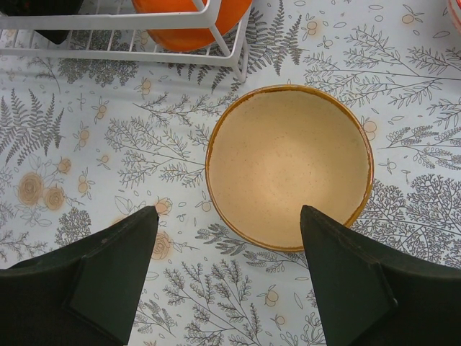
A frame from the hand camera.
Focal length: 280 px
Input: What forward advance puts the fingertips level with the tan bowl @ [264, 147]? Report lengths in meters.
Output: 0.076 meters.
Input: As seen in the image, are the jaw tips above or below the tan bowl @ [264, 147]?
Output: Below.
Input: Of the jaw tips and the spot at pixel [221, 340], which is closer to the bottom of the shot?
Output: The spot at pixel [221, 340].
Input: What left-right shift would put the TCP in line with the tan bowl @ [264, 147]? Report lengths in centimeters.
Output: 2.7 centimeters to the right.
